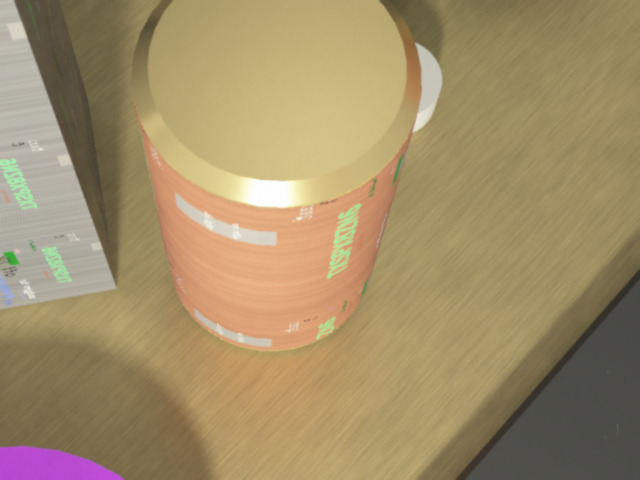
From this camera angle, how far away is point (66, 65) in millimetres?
305

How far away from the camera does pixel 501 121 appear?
384mm

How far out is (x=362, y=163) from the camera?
24.1 cm

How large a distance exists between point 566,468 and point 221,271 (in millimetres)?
123

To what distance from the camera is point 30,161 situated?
0.858ft

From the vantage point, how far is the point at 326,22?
0.827 feet

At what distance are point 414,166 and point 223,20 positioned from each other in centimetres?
13.8

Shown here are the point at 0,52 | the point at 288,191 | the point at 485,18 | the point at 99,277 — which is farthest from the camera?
the point at 485,18

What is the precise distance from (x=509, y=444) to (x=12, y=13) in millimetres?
197

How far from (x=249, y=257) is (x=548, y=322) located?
5.07 inches

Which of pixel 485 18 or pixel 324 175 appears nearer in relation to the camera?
pixel 324 175

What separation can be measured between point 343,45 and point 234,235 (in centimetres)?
5.0

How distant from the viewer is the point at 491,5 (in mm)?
401

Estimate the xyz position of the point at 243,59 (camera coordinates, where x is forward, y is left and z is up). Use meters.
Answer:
(0.247, 0.017, 0.040)

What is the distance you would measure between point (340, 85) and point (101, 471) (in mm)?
134

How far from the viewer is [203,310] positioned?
1.076ft

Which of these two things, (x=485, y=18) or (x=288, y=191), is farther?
(x=485, y=18)

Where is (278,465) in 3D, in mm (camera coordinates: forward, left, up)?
(336, 13, -69)

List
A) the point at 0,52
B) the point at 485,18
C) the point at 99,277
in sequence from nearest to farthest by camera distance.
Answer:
the point at 0,52, the point at 99,277, the point at 485,18

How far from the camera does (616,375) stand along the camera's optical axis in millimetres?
340

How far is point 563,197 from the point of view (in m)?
0.374

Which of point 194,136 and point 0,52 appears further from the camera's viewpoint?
point 194,136

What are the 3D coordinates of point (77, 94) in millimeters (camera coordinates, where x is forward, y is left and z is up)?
(329, 72, 43)
